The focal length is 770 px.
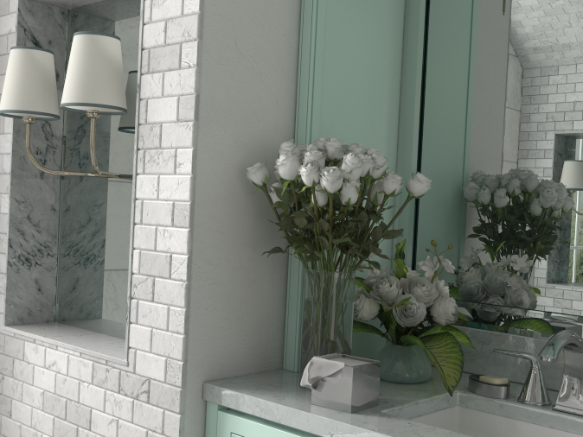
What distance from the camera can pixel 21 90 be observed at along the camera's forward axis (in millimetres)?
2324

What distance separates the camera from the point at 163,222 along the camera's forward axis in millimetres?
1982

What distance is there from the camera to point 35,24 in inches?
102

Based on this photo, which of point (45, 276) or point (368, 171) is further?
point (45, 276)

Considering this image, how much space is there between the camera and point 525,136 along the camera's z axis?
7.07 feet

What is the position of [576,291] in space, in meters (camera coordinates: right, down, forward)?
(0.76, 0.20, 2.04)

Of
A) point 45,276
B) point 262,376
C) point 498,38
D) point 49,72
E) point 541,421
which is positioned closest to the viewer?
point 541,421

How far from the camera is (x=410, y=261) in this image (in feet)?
7.85

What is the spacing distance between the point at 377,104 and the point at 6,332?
142 centimetres

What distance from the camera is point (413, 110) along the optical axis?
240 cm

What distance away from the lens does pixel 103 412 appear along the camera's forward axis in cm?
215

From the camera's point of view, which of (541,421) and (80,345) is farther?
(80,345)

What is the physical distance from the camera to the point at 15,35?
8.38ft

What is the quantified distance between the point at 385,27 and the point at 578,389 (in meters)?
1.20

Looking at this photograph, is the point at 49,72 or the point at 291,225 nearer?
the point at 291,225

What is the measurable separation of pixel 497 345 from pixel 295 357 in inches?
22.8

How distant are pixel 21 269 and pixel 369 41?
4.49ft

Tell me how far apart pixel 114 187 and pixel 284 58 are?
72 cm

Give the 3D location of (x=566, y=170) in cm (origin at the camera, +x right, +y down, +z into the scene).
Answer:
(75, -13, 207)

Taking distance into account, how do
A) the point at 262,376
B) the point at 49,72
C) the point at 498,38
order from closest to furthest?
the point at 262,376, the point at 498,38, the point at 49,72

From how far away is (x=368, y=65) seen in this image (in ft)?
7.59

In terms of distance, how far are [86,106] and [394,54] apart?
0.95m

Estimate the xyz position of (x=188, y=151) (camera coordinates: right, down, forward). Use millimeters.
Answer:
(-255, -167, 1918)
